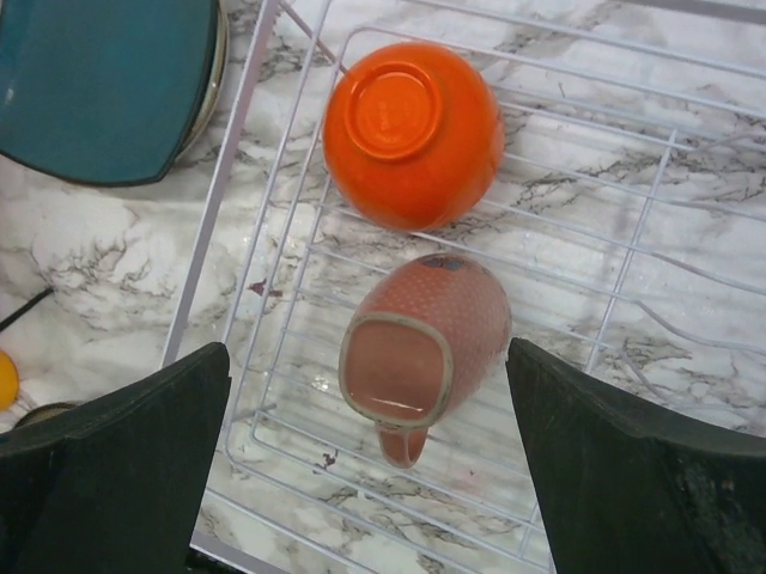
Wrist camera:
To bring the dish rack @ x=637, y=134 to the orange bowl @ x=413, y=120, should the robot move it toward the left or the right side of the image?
left

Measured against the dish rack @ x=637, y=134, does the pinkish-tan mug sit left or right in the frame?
left

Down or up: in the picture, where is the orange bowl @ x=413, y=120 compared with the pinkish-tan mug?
up

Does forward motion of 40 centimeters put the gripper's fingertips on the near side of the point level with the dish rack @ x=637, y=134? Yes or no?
no

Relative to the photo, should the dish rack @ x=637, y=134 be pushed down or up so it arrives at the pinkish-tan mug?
down

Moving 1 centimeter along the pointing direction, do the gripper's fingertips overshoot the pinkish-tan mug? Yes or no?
no

